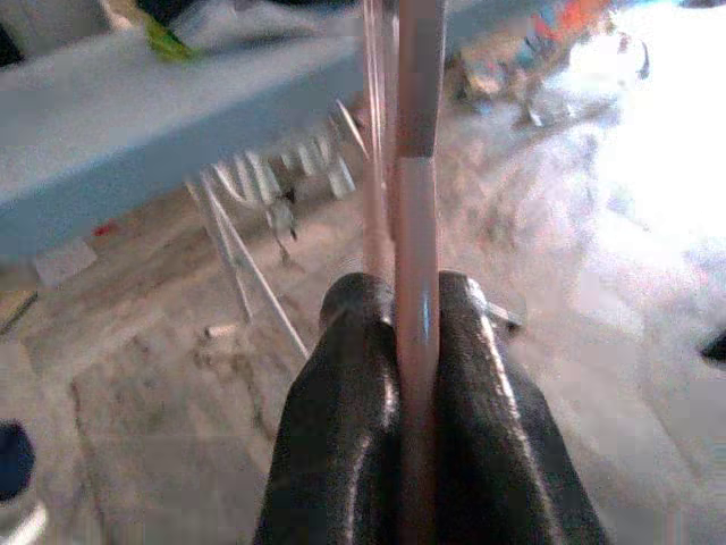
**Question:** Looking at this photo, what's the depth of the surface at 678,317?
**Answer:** 99.6 centimetres.

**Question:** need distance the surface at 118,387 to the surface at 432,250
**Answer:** 132.4 centimetres.

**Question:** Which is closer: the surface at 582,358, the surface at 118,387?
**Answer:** The surface at 582,358.

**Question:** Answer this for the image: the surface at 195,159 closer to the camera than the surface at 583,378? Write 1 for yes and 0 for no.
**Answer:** 1

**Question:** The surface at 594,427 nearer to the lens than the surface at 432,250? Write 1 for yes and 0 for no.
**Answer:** 0

